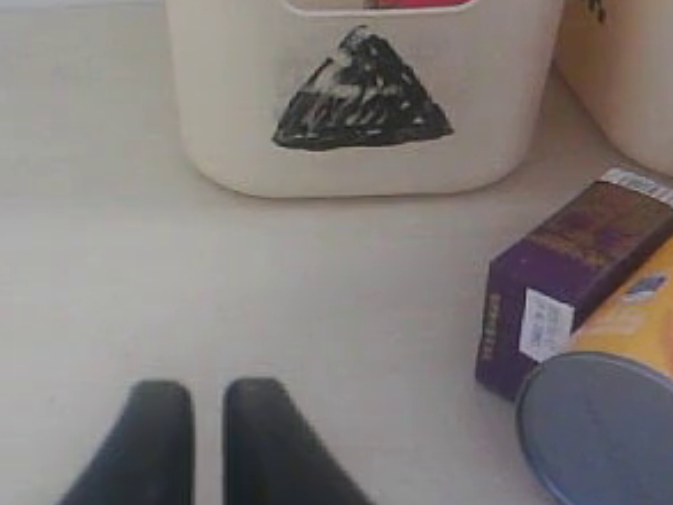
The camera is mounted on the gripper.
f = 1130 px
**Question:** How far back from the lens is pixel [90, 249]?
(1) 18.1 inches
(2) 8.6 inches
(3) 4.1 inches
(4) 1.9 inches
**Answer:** (1)

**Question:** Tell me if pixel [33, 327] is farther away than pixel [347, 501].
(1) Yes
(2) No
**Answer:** (1)

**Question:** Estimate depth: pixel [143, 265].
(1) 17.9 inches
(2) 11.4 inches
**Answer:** (1)

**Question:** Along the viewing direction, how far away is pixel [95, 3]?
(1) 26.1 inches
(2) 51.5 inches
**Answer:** (1)

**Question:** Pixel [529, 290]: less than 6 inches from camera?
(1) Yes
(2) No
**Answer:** (2)

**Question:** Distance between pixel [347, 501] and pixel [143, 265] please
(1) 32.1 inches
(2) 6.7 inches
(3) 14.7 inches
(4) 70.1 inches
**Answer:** (3)

